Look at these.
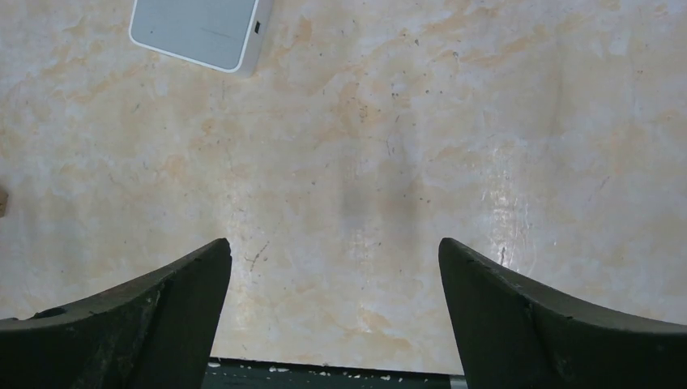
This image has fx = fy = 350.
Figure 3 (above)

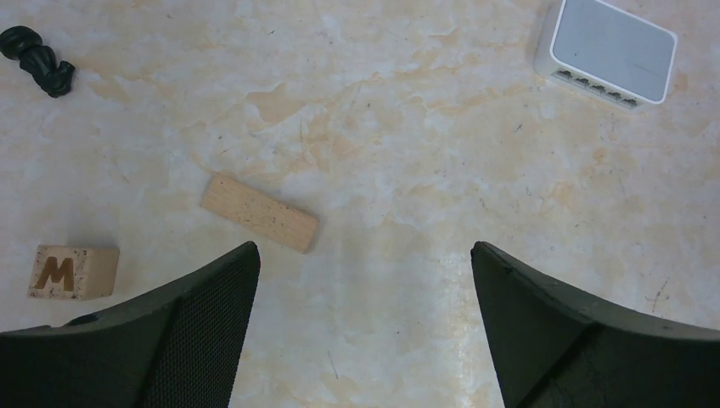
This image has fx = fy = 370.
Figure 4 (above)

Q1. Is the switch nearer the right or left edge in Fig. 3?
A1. Left.

